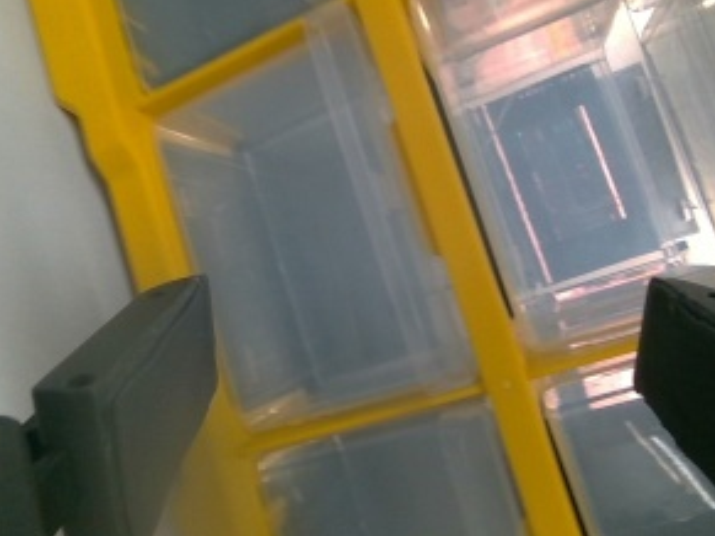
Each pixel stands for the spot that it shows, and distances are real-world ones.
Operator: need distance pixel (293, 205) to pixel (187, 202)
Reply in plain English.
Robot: Estimated: 39 mm.
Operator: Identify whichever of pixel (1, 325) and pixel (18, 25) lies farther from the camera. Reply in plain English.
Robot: Pixel (18, 25) is the farther one.
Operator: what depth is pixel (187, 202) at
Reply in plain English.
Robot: The camera is 186 mm from pixel (187, 202).
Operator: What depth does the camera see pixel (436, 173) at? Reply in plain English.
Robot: Roughly 151 mm from the viewpoint.
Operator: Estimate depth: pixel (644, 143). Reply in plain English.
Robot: It's roughly 143 mm from the lens.
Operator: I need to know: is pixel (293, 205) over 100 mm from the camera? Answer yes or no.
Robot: Yes.
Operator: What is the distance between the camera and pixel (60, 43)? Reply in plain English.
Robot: About 183 mm.
